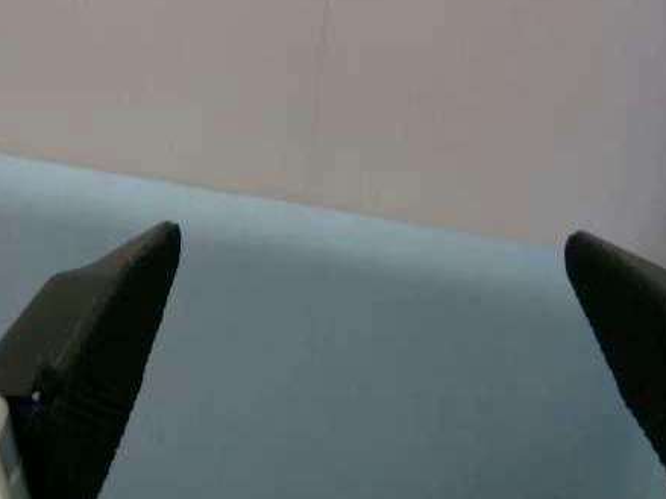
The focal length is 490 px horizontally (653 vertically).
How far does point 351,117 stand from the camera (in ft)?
2.466

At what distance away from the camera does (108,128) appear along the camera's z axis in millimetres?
721

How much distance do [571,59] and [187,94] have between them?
0.592 meters

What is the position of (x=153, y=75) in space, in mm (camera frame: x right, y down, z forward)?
(-261, -191, 713)

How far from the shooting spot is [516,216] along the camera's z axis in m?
0.802

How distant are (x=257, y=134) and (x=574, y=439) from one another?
2.019ft

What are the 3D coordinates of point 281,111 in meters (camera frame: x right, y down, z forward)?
(-0.077, -0.156, 0.740)

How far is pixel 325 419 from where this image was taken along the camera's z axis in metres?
0.750

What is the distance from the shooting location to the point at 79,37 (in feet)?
2.265

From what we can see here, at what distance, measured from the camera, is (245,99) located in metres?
0.732

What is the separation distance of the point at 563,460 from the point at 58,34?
903mm

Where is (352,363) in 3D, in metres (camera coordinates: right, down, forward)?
(0.030, 0.128, 0.738)

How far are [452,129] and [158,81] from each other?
448mm

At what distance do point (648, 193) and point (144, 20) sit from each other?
82.6 centimetres

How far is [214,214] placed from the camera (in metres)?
0.711

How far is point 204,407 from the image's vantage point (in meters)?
0.733

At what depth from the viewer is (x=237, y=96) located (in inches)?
28.76

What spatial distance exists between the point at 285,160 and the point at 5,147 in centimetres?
40.7
